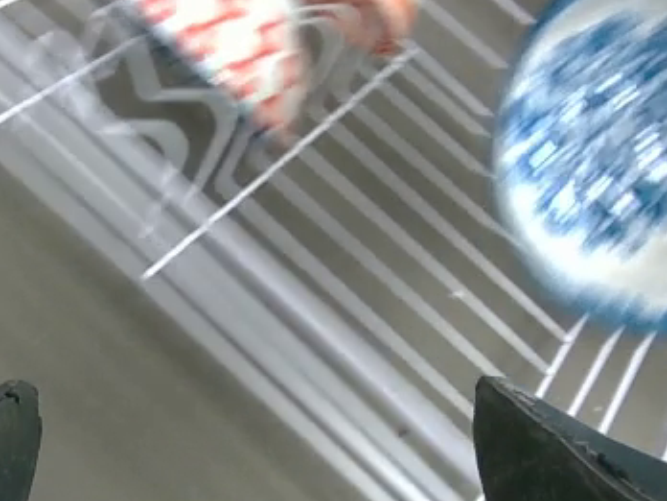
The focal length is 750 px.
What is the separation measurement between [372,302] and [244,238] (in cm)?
8.0

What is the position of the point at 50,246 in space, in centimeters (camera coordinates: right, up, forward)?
(-14.1, 0.2, 36.1)

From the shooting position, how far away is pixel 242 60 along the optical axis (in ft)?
1.093

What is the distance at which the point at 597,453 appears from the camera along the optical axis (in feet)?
0.341

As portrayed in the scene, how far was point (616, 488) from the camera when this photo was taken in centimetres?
9.2

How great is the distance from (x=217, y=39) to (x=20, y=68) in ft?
0.467

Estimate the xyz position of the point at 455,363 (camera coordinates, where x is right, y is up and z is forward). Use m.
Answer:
(0.068, -0.064, 0.428)

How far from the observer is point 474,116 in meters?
0.548

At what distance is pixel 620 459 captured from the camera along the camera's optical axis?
102 mm

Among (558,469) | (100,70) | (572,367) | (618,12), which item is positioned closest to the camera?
(558,469)

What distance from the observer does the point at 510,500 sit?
128mm

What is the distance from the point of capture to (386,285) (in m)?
0.433

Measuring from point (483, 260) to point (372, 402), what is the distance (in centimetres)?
13.0

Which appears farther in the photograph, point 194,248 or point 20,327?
point 194,248

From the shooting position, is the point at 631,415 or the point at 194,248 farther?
the point at 631,415

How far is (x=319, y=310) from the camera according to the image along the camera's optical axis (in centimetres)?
40.5

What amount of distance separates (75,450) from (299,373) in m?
0.120

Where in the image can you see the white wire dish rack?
(391, 396)
